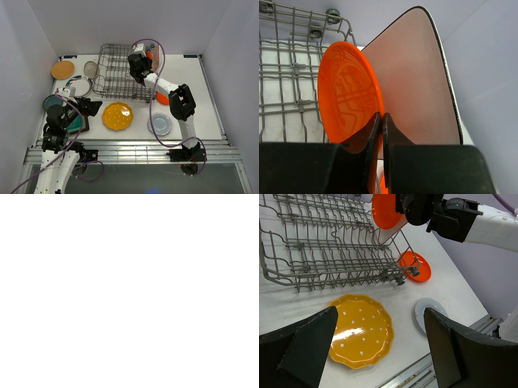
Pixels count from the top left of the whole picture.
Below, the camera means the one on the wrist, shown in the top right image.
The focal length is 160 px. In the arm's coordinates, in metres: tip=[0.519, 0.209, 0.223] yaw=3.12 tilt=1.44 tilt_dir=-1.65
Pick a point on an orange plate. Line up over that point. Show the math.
Orange plate: at (348, 93)
Where the gripper would land: (340, 155)
Gap right in the image: about -0.028 m (measured parallel to the ground, though from here the point appears right of the landing spot)
Gap up in the image: about 0.047 m
Image right, in the arm's axes = (cos(yaw), sin(yaw)) = (cos(3.12), sin(3.12)) = (-1.000, 0.022)
Image up, in the arm's axes = (-sin(yaw), cos(yaw)) = (-0.022, -1.000)
Move = gap right * image right + gap up * image up = -0.028 * (-1.000, 0.022) + 0.047 * (-0.022, -1.000) = (0.027, -0.048) m
Goal = tip + move = (0.519, 0.209) + (0.027, -0.048) = (0.546, 0.161) m
Length of the move = sqrt(0.027^2 + (-0.048)^2) = 0.055 m
Lined up before moving (within 0.02 m)? 0.055 >= 0.02, so no
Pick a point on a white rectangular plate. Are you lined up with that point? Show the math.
White rectangular plate: at (417, 81)
Where the gripper would land: (340, 155)
Gap right in the image: about 0.027 m
Gap up in the image: about 0.037 m
Image right, in the arm's axes = (cos(yaw), sin(yaw)) = (cos(3.12), sin(3.12)) = (-1.000, 0.022)
Image up, in the arm's axes = (-sin(yaw), cos(yaw)) = (-0.022, -1.000)
Move = gap right * image right + gap up * image up = 0.027 * (-1.000, 0.022) + 0.037 * (-0.022, -1.000) = (-0.028, -0.036) m
Goal = tip + move = (0.519, 0.209) + (-0.028, -0.036) = (0.491, 0.173) m
Length of the move = sqrt((-0.028)^2 + (-0.036)^2) = 0.046 m
Lined up (within 0.02 m)? 0.046 >= 0.02, so no
